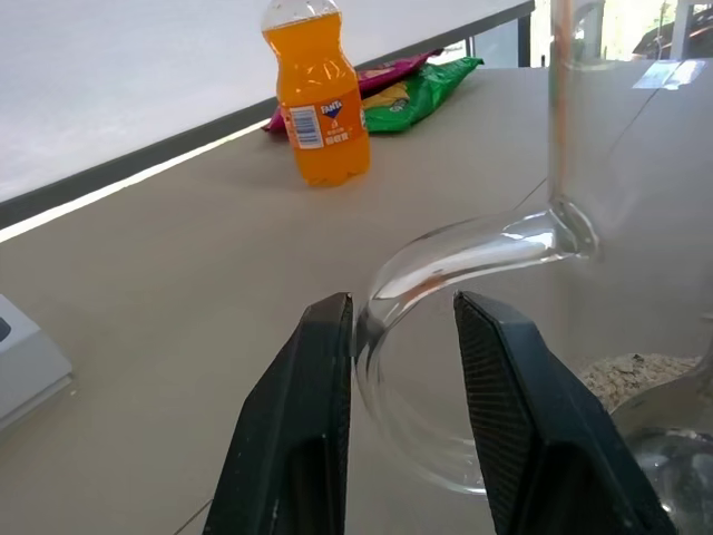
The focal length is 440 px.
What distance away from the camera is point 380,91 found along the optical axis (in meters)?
0.540

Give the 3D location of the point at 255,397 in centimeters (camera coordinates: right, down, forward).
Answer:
(-1.6, 2.0, 6.8)

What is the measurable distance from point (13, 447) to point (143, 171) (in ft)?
1.767

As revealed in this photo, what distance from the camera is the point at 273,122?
0.547 m

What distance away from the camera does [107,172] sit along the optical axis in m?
0.622

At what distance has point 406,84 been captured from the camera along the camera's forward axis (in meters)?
0.521

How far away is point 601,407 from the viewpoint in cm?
6.4

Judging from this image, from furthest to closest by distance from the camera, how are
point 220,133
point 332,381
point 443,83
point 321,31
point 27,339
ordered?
point 220,133 → point 443,83 → point 321,31 → point 27,339 → point 332,381

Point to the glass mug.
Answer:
(406, 287)

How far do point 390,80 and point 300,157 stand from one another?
0.218 m

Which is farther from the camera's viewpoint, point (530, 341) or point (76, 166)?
point (76, 166)

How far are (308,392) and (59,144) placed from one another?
657mm

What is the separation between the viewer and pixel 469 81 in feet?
1.921

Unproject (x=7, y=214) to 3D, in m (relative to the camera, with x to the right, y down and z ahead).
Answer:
(-0.441, -0.070, 0.544)

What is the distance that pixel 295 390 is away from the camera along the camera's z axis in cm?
6.6

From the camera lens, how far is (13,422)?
0.721 feet

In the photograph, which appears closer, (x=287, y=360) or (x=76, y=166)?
(x=287, y=360)
